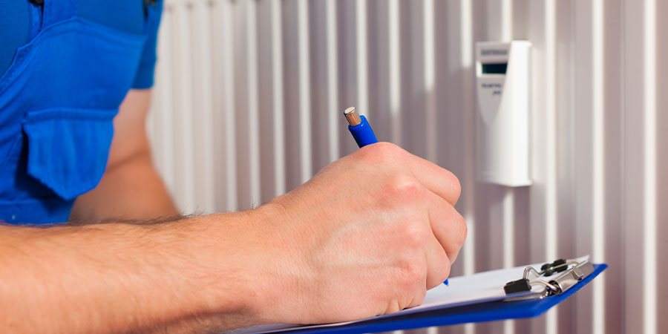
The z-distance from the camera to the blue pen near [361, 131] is 56.5cm.
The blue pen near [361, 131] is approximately 1.2cm in width.
